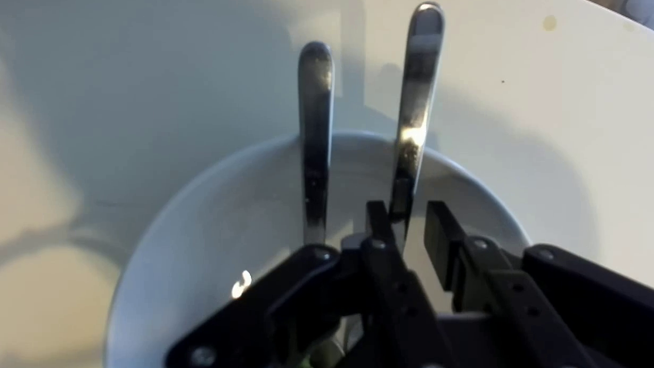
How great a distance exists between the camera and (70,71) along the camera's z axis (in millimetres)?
202

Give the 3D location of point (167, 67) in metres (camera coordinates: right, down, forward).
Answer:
(-0.083, -0.060, 0.205)

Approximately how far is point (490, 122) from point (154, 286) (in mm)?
188

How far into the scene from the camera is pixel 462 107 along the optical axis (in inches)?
8.47

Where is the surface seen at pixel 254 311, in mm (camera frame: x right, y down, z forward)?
(-18, 31, 95)

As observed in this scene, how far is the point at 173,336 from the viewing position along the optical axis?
0.579 ft

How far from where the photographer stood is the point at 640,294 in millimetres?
99

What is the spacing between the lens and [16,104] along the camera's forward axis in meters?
0.20

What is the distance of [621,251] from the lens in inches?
8.68

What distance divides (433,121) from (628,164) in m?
0.12

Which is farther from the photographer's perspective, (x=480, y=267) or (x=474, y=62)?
(x=474, y=62)

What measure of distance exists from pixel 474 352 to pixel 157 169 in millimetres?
176

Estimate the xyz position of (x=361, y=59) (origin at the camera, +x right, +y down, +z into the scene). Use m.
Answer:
(0.019, -0.067, 0.211)

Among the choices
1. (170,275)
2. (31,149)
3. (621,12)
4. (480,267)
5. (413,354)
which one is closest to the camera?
(413,354)

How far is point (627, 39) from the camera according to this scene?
0.724 feet

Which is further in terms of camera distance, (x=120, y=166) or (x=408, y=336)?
(x=120, y=166)

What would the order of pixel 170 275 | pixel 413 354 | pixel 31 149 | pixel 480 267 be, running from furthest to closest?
pixel 31 149 > pixel 170 275 > pixel 480 267 > pixel 413 354

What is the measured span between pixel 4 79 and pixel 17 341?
0.434 ft

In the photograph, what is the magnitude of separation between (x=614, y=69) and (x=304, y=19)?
17.8 centimetres

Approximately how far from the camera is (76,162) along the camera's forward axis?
0.20 m

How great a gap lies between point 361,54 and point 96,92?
0.14 meters

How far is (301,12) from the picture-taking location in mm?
209
